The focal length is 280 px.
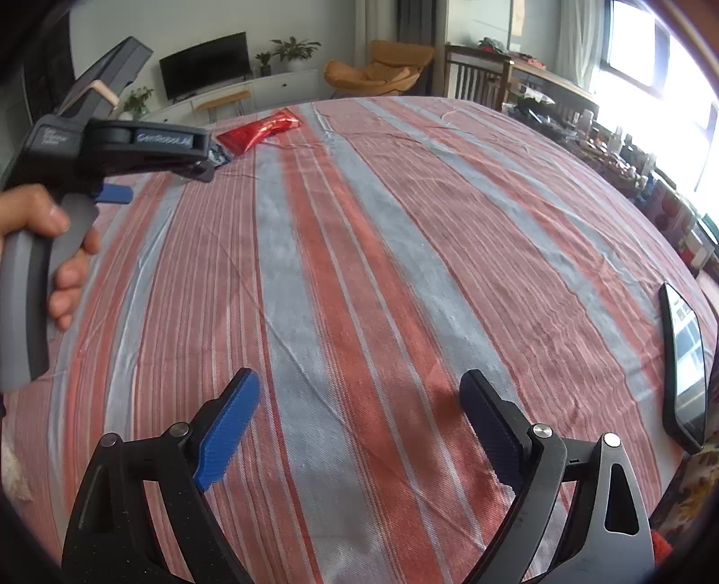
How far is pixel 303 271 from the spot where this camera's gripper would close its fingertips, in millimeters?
66

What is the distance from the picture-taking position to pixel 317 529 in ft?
0.25

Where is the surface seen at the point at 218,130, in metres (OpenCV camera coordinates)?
(-0.231, -0.281, 0.365)

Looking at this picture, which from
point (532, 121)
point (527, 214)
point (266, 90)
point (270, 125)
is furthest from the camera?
point (266, 90)

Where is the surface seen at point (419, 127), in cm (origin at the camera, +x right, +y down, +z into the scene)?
(8.8, -23.4, 32.5)

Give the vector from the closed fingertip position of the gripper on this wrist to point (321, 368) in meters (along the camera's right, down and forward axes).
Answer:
(-0.017, -0.005, -0.009)

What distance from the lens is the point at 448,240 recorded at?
17.3cm

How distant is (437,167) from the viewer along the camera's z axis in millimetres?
242

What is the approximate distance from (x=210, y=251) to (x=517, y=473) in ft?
0.67

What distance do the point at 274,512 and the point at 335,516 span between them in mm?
24

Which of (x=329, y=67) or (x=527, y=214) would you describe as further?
(x=329, y=67)

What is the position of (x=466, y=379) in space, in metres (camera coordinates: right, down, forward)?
(0.046, 0.034, 0.104)

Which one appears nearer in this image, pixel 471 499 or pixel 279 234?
pixel 471 499

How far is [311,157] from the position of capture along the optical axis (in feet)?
0.84

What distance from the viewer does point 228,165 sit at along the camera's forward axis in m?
0.26

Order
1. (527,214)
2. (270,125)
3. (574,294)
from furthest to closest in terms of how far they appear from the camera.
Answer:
(270,125)
(527,214)
(574,294)

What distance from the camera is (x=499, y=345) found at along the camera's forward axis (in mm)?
125

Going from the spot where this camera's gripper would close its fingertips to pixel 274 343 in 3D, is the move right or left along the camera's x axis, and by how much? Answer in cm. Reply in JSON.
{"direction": "left", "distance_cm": 4.0}

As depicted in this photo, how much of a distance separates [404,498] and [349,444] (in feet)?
0.10

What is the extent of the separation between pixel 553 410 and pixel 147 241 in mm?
305

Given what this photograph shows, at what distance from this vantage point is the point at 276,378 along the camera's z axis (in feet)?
0.39

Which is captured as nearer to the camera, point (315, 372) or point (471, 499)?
point (471, 499)

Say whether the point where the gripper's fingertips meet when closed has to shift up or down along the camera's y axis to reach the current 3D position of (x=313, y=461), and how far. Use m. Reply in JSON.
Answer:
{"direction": "down", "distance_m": 0.028}

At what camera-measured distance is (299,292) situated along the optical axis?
0.483 ft

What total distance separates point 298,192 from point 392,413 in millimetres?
182

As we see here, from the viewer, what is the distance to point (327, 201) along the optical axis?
20.2cm
